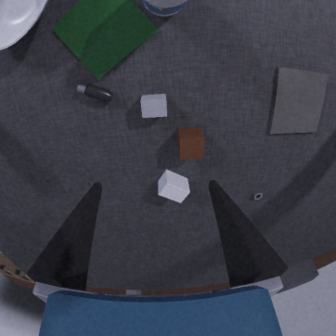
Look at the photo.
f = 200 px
Question: In this image, is the block at (154, 106) less than 6 centimetres from the tips of the fingers?
Options: Yes | No
Answer: No

Question: What distance along the pointing axis separates the jaws from the tile at (104, 27)?
Options: 20 centimetres | 14 centimetres
Answer: 14 centimetres

Question: Tell me whether the tile at (104, 27) is left or right of the end effector.
Options: left | right
Answer: left

Question: The tile at (104, 27): how far above or below the gripper axis, as the wrist camera sees it?
Options: up by 11 centimetres | down by 11 centimetres
Answer: up by 11 centimetres

